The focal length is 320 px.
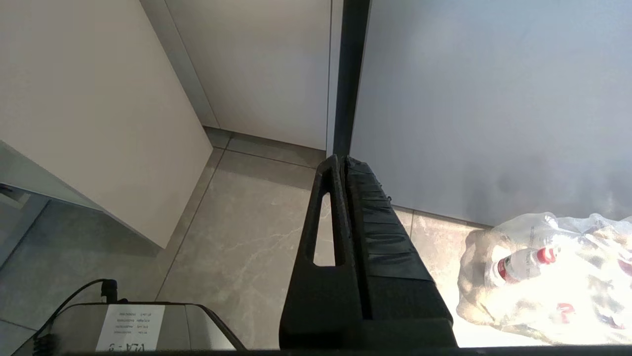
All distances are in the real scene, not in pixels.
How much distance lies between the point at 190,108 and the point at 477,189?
0.69 meters

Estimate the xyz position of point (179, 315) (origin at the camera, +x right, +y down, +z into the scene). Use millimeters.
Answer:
(-236, 240, 563)

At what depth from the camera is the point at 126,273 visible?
83.8cm

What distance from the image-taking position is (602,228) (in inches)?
25.34

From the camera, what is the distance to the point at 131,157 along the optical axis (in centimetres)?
58.5

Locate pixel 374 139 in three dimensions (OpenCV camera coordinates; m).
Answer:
(0.126, -0.083, 0.654)

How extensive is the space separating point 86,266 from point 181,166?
0.40 metres

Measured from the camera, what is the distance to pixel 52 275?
83.5 cm

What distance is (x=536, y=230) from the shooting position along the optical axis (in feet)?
2.21

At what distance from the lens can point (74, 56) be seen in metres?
0.43

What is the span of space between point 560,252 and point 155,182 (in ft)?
2.76

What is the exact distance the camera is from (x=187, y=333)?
0.55 metres

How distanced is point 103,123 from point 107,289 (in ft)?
1.10

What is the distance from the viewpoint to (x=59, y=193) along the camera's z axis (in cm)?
70.7

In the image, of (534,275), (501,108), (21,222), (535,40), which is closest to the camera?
(535,40)

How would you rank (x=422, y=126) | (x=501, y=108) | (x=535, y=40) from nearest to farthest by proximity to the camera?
(x=535, y=40)
(x=501, y=108)
(x=422, y=126)

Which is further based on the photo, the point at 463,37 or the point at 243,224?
the point at 243,224

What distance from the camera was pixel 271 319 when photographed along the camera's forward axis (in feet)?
2.63

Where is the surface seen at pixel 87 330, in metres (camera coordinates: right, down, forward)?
(-0.383, 0.257, 0.543)

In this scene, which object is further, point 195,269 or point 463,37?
point 195,269

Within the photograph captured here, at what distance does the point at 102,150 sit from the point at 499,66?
0.61m

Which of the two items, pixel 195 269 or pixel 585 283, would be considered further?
pixel 195 269

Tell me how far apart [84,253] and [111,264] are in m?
0.08
